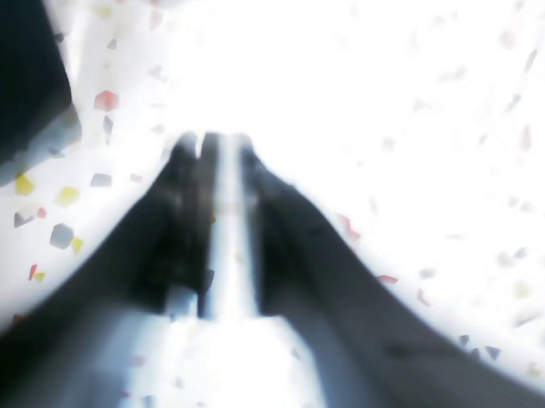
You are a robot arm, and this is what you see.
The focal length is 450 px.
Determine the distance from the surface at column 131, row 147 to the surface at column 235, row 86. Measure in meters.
0.069
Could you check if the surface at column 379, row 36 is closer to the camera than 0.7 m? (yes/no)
yes
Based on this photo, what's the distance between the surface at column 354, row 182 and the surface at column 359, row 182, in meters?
0.003
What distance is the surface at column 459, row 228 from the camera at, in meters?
0.293
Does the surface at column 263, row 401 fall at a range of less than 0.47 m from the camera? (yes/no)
yes
